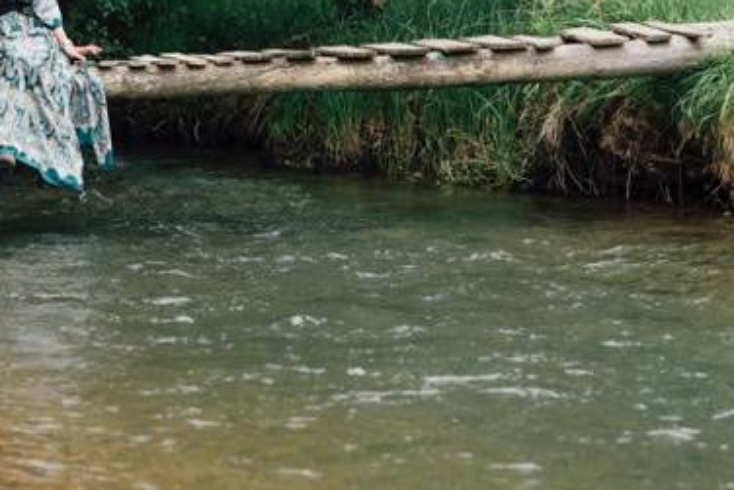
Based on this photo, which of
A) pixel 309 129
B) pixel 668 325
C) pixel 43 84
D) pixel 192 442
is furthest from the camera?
pixel 309 129

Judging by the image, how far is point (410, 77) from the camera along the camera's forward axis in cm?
1150

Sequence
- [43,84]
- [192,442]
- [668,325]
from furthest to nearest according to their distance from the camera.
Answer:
[43,84] > [668,325] > [192,442]

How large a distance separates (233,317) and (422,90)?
448 centimetres

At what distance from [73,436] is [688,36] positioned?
5.67 m

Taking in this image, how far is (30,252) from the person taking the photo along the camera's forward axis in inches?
422

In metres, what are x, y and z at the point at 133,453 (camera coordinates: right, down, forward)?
(-0.78, 0.70, 6.71)

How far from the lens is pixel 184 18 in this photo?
16273mm

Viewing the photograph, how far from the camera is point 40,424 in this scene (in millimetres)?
7073

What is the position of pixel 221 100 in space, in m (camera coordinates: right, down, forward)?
(-1.07, -1.06, 14.88)

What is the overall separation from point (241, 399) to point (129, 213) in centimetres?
460

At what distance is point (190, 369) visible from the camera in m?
7.97

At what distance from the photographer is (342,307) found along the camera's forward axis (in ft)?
30.5

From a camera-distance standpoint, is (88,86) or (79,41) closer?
(88,86)

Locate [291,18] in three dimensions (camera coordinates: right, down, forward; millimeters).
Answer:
(-573, -1725, 15462)

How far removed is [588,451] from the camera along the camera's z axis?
22.5 feet

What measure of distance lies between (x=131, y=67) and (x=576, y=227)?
2676 mm

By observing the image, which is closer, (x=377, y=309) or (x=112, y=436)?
(x=112, y=436)

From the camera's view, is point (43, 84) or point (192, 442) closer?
point (192, 442)

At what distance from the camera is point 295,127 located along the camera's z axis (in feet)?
46.1

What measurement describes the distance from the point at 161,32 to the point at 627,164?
16.4ft

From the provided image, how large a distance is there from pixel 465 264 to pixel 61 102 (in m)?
2.40

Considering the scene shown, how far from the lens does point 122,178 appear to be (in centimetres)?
1334
